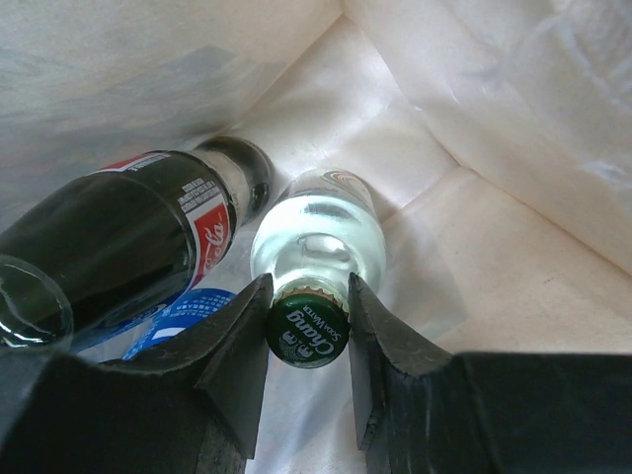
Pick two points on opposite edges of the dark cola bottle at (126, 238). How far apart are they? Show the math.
True size ~ 5.0 cm
Edge pixels: (94, 172), (161, 307)
Apparent size = sqrt((161 - 94)**2 + (307 - 172)**2) = 151 px
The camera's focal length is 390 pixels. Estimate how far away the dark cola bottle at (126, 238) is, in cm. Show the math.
Distance from the camera = focal length * true size / apparent size = 390 * 5.0 / 151 = 12.9 cm
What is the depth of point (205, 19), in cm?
11.3
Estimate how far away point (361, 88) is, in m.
0.251
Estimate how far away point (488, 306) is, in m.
0.124
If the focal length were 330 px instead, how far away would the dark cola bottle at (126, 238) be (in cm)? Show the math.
Distance from the camera = focal length * true size / apparent size = 330 * 5.0 / 151 = 10.9 cm
